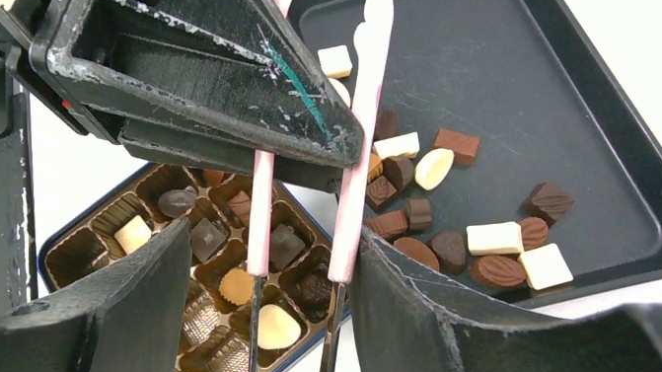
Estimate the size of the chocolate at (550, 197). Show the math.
Physical span ~ 2.7 cm
Endpoints: (538, 217), (558, 187)
Span in the image = sqrt((558 - 538)**2 + (217 - 187)**2) = 36 px
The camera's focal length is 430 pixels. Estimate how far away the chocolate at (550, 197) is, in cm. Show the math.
Distance from the camera = focal length * physical span / span in the image = 430 * 2.7 / 36 = 32.2 cm
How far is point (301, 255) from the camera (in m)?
0.330
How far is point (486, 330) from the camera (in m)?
0.050
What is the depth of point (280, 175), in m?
0.144
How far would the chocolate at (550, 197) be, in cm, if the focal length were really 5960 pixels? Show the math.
Distance from the camera = focal length * physical span / span in the image = 5960 * 2.7 / 36 = 447.0 cm
